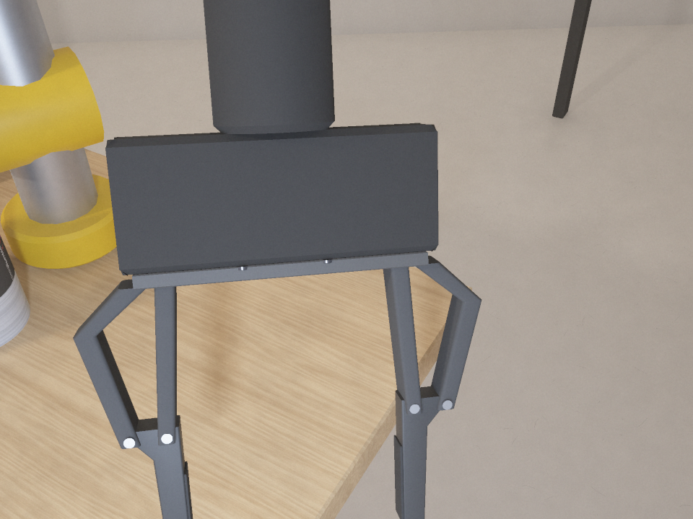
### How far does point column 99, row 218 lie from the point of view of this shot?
~59.8 cm

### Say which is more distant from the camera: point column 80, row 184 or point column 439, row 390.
Point column 80, row 184

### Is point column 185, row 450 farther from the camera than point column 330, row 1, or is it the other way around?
Point column 330, row 1

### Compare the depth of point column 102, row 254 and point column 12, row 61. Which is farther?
Point column 102, row 254

